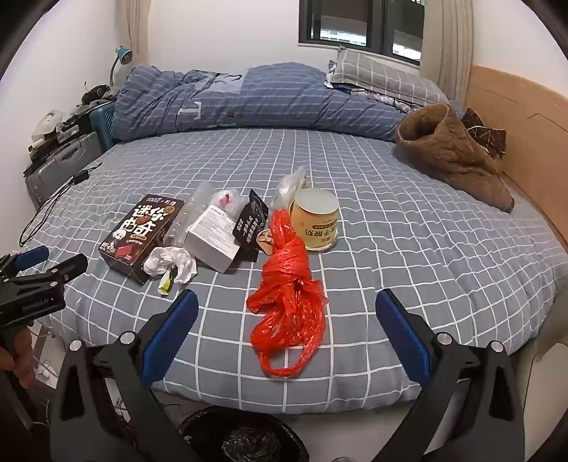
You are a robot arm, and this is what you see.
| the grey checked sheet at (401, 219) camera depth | 0.396 m |
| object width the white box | 0.070 m |
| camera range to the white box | 0.266 m |
